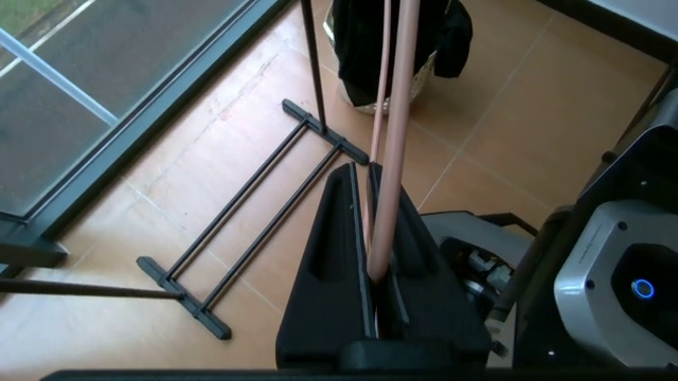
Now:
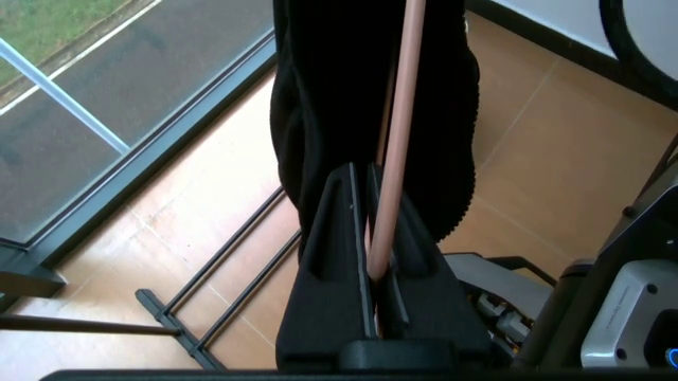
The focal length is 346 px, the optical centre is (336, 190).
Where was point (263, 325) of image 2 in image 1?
[263, 286]
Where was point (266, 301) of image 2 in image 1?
[265, 263]
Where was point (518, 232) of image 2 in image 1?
[509, 190]
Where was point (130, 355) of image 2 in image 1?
[137, 319]
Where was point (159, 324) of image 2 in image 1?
[162, 289]
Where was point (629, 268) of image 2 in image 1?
[603, 208]
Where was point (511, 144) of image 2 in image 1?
[503, 103]
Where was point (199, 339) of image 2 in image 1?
[202, 301]
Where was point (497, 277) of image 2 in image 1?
[487, 233]
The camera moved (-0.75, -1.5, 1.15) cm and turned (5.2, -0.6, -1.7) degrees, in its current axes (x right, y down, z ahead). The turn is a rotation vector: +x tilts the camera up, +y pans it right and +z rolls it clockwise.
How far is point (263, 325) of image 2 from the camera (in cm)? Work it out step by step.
Match in image 1: (263, 286)
Lens distortion: small
Without the rotation = (263, 286) rotated by (-5.2, 0.6, 1.7) degrees = (261, 318)
Disparity in y = 318 - 325 = -7 px, too small to triangulate
Estimated depth ≈ 105.8 cm
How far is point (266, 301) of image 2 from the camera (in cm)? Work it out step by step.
Match in image 1: (265, 263)
Lens distortion: small
Without the rotation = (265, 263) rotated by (-5.2, 0.6, 1.7) degrees = (265, 294)
Disparity in y = 294 - 301 = -7 px, too small to triangulate
Estimated depth ≈ 108.5 cm
